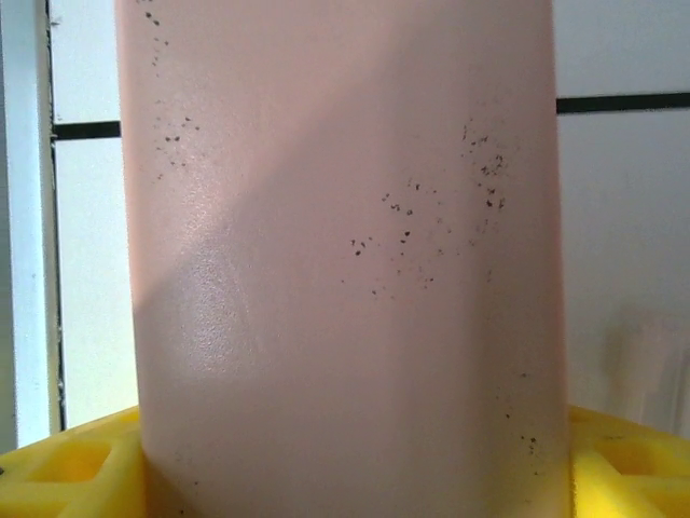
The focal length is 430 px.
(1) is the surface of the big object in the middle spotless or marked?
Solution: it's marked, with scattered dark specks on it.
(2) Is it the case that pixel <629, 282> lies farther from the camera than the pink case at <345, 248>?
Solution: Yes
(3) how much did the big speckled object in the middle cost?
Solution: can't tell from the photo
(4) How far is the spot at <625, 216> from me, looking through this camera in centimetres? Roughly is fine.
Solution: Around 9 cm.
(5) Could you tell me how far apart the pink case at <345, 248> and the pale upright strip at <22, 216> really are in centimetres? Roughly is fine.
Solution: 9 cm
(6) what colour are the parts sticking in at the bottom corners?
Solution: they're bright yellow.
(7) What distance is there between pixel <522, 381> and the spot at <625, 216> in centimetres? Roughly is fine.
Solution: Somewhere around 6 cm.
